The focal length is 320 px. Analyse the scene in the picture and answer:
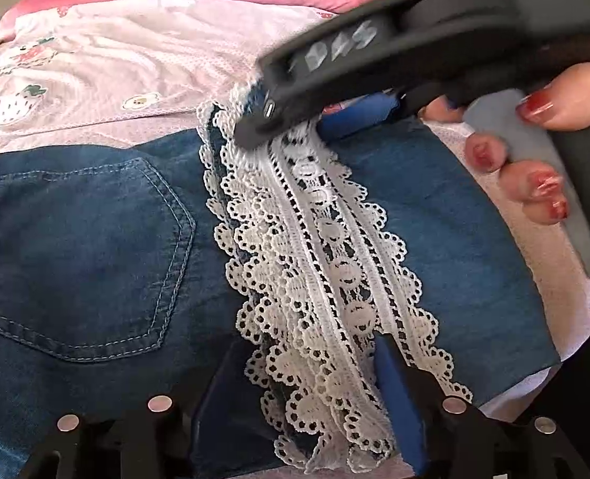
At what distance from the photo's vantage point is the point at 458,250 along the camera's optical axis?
0.154 meters

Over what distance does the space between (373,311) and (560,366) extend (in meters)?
0.231

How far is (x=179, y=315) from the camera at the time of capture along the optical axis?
11.4cm

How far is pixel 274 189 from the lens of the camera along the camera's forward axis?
0.148 m

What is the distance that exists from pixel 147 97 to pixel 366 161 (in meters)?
0.199

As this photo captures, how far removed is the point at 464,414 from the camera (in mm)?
65

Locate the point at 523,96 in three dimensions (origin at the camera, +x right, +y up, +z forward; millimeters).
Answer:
(85, 57, 91)

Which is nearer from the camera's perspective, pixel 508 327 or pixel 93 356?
pixel 93 356

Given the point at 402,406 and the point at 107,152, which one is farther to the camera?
the point at 107,152

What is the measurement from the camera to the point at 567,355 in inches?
6.81

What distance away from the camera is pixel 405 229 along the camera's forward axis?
0.510ft

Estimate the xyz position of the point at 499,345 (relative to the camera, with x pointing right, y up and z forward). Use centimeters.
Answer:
(9.9, -5.0, 12.7)

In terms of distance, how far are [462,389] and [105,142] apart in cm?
25.3

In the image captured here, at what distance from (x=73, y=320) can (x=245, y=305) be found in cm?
6.8

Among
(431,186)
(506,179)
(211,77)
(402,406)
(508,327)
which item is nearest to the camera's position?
(402,406)

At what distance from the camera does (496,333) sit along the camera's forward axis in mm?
131

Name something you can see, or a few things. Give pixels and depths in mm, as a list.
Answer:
- pink bedsheet (95, 71): 272 mm
- denim pants (69, 266): 107 mm

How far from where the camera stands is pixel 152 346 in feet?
0.342
